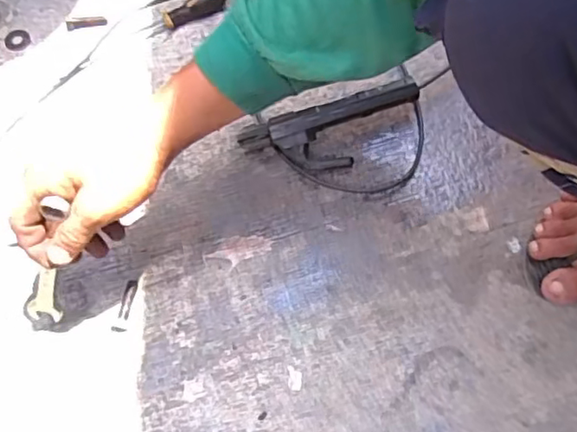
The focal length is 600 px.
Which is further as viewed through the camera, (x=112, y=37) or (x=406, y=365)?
(x=112, y=37)

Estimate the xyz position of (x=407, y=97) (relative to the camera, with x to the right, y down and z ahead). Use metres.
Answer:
(0.121, -0.121, 0.596)

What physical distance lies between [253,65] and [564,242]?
343 mm

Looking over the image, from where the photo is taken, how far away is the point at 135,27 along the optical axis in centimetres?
68.8

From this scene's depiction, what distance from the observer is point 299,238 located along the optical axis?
60.0 cm

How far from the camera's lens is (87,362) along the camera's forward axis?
577 millimetres

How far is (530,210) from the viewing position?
59.1 centimetres

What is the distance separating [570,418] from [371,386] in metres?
0.179

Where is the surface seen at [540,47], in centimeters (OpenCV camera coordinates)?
(10.8, -7.2, 24.6)

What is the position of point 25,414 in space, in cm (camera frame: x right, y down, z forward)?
(-23.3, 17.6, 57.1)

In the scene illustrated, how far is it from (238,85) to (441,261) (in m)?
0.281

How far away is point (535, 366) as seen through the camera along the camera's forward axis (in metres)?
0.543

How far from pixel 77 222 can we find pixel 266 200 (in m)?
0.221

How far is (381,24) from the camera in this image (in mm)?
390

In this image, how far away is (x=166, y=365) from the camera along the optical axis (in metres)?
0.571

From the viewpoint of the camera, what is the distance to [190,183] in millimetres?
630

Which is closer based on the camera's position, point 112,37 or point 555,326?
point 555,326

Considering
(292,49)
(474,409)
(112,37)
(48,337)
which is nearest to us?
(292,49)

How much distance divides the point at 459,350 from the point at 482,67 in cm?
34.6

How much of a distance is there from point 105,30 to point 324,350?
43.4 cm

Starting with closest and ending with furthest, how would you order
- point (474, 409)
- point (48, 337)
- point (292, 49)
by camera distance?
point (292, 49) → point (474, 409) → point (48, 337)

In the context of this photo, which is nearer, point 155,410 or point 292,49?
point 292,49

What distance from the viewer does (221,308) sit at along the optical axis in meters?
0.583
